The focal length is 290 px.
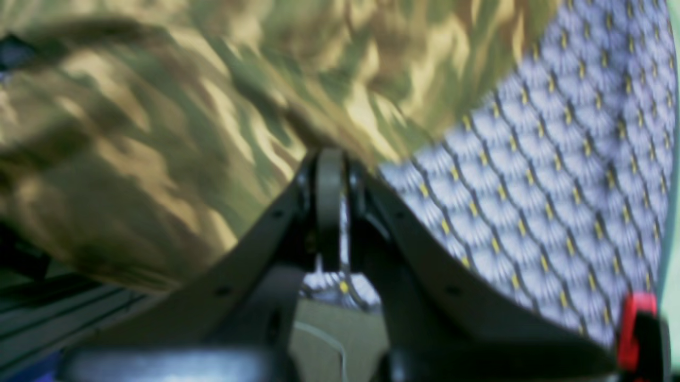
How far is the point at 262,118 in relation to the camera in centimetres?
19.4

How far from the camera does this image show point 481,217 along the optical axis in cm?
20.2

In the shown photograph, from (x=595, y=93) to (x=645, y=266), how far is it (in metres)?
0.135

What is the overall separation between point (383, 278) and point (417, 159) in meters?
0.134

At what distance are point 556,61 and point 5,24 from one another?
37.4 centimetres

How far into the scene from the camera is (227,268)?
0.064 m

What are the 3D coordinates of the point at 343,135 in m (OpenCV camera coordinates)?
(0.002, -0.038, 0.197)

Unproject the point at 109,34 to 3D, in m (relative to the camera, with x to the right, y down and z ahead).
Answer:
(-0.153, -0.104, 0.190)

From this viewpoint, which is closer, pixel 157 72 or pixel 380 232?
pixel 380 232

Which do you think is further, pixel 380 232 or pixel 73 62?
pixel 73 62

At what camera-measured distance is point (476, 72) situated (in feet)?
0.698

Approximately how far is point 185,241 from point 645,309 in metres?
0.331

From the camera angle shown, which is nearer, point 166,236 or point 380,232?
point 380,232

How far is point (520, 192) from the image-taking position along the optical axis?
20.9cm

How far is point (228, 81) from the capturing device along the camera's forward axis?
0.633 feet

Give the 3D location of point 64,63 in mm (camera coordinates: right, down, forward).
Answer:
(-177, -82, 184)

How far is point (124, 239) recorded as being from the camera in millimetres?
183

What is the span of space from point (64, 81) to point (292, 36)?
5.79 inches

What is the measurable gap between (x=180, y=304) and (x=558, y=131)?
10.24 inches

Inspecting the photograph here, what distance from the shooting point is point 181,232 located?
0.612 feet

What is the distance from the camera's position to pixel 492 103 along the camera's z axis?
0.213m
